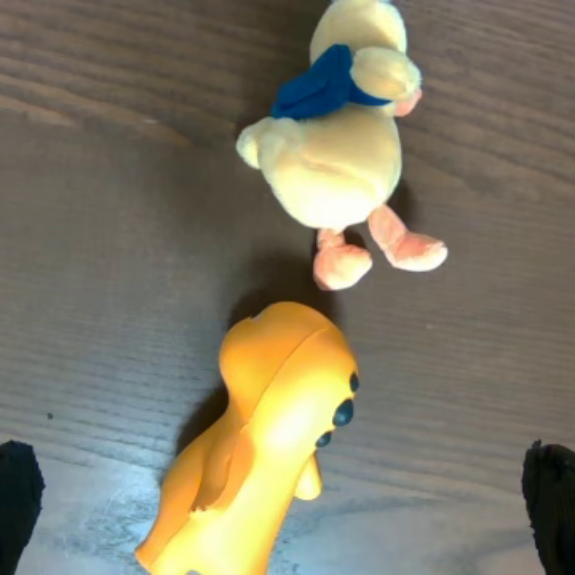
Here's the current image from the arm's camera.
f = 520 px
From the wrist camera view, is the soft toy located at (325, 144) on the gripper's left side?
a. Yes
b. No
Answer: b. No
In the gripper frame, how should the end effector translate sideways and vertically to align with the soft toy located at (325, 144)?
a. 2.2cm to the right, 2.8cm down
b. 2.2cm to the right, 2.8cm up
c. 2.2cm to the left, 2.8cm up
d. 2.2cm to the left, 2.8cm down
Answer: b. 2.2cm to the right, 2.8cm up
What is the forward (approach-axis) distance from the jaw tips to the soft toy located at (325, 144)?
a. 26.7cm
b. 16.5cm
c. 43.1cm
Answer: b. 16.5cm
